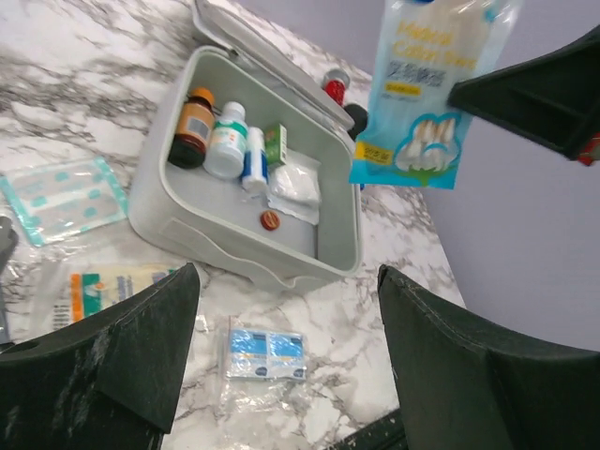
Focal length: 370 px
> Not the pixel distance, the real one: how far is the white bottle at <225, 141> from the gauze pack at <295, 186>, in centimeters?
It's about 12.3 cm.
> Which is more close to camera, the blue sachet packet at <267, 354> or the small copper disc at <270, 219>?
That would be the blue sachet packet.
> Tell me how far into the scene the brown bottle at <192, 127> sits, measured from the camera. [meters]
Roughly 0.388 m from the viewpoint.
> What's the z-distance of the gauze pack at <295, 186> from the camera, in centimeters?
Somewhere near 50.0 cm.
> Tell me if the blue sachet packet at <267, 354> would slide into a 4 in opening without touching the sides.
Yes.
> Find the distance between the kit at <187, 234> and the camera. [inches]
12.9 in from the camera.
